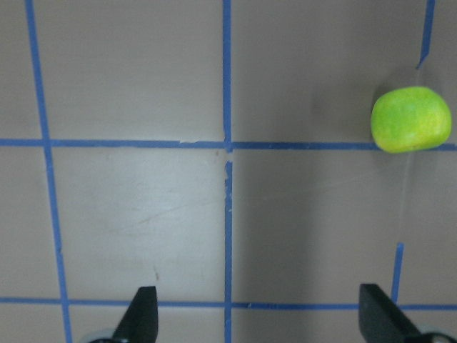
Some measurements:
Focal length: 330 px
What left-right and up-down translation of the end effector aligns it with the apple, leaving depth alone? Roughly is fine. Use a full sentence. The end effector points straight at the apple after shifting 18 centimeters to the right and 9 centimeters up.
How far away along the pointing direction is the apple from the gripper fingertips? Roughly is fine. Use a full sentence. Measured along the approach axis, the fingertips are short of the apple by 21 centimeters.
